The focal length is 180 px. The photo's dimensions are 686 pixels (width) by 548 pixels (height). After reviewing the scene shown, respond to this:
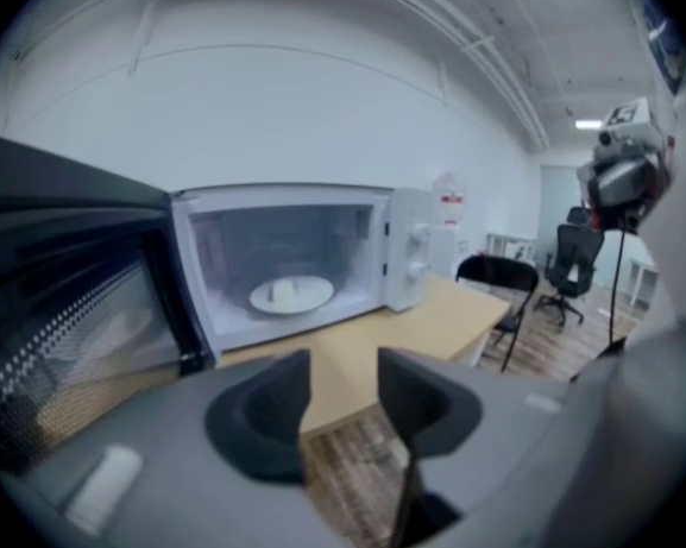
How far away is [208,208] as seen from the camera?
0.574 feet

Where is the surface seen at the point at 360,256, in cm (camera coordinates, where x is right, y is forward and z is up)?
(3.4, 34.1, 3.4)

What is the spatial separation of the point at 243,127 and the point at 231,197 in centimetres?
96.3

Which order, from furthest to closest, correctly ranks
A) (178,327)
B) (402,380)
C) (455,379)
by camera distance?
1. (178,327)
2. (402,380)
3. (455,379)

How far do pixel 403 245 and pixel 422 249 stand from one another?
50mm

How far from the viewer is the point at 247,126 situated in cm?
72.2

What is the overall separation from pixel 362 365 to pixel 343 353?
0.117ft

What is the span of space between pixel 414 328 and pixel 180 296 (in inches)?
14.02

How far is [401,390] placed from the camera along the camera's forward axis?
74 mm

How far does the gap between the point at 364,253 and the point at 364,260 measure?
0.01 metres

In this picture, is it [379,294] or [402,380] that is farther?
[379,294]

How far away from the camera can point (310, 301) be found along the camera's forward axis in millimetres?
295

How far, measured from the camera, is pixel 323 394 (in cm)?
19.8

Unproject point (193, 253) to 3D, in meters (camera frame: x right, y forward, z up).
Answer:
(-0.187, 0.184, 0.023)

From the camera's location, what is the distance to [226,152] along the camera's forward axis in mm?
721

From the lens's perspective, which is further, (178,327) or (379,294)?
(379,294)

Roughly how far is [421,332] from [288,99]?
130.3 centimetres

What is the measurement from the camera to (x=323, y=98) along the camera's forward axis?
0.83 metres

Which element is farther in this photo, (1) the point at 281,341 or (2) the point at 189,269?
(1) the point at 281,341

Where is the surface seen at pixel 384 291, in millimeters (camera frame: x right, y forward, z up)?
(82, 349, -36)

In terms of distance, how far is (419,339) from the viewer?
28.2 centimetres

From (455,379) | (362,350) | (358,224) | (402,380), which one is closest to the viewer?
(455,379)

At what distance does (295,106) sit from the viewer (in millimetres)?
785
